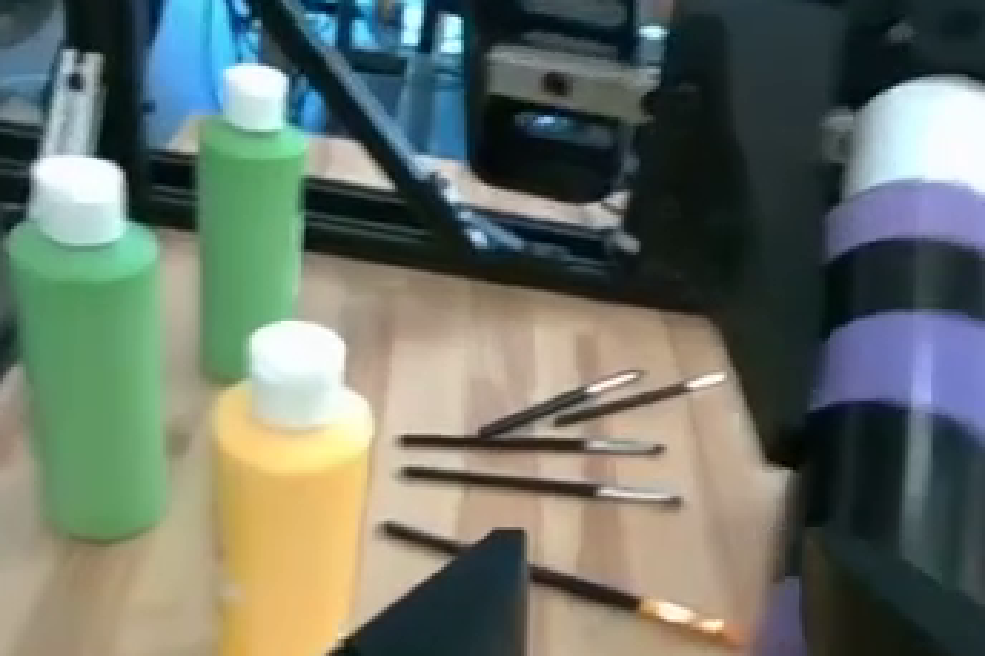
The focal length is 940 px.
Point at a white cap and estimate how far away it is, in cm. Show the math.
Location: (75, 207)
Edges: (78, 156), (78, 244)
Size in pixels = 244 - 156 = 88 px
Actual size ≈ 3.2 cm
Distance = focal length × actual size / size in pixels = 940 × 3.2 / 88 = 34.2 cm
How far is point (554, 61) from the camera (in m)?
0.183
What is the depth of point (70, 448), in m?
0.368
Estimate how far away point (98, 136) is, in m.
0.554
